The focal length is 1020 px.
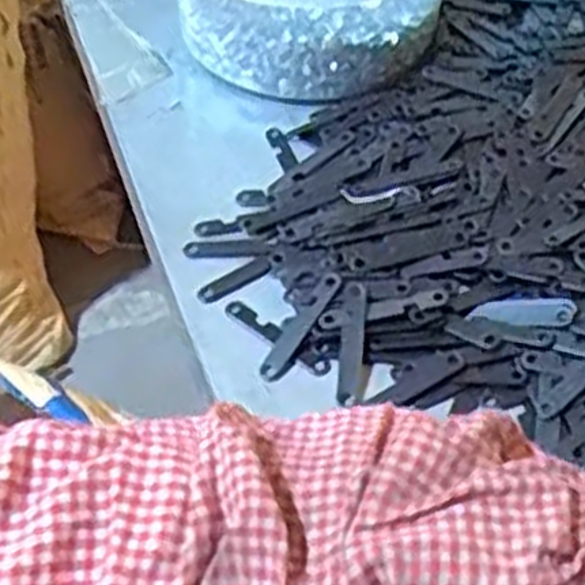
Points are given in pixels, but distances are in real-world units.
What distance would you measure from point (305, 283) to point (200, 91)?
0.500 ft

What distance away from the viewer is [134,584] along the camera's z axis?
0.909 ft

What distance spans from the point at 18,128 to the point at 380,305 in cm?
107.9

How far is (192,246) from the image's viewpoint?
453 mm

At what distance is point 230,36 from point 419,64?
0.098 metres

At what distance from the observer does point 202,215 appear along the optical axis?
1.531 feet

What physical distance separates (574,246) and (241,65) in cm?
19.6

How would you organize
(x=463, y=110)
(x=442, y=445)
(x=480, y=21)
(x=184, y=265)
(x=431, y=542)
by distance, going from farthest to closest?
(x=480, y=21), (x=463, y=110), (x=184, y=265), (x=442, y=445), (x=431, y=542)

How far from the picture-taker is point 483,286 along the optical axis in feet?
1.385

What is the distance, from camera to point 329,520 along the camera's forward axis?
0.288m

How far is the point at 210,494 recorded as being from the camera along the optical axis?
29.4cm

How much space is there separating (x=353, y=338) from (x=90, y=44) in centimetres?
25.1

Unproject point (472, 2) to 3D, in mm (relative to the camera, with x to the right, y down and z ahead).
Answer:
(103, -166, 572)

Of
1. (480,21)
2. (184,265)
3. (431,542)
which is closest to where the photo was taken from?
(431,542)

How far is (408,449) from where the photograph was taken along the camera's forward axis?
0.946 ft

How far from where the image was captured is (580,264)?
1.374 feet

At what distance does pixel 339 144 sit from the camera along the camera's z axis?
489 mm

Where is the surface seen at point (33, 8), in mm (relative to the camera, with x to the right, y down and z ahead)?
(-391, -429, 1552)

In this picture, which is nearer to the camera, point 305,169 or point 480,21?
point 305,169

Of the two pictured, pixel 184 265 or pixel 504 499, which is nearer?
pixel 504 499

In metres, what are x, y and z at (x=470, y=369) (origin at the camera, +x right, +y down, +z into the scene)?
(0.069, 0.030, 0.399)

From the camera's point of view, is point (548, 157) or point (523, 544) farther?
point (548, 157)

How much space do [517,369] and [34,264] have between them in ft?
3.637
